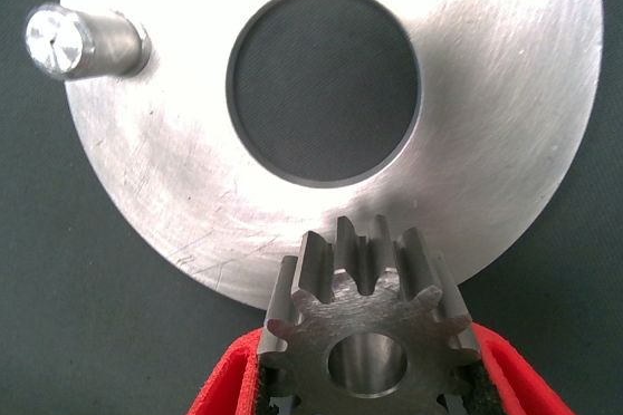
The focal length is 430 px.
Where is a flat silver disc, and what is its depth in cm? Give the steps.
Position in the image: (499, 127)
Endpoints: (79, 134), (582, 134)
Size in pixels = 582 - 79 = 503 px
True size ~ 13.3 cm
Depth = focal length * true size / size in pixels = 430 * 13.3 / 503 = 11.4 cm
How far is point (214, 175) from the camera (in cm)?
12.0
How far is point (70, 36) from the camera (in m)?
0.084
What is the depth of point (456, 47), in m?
0.103
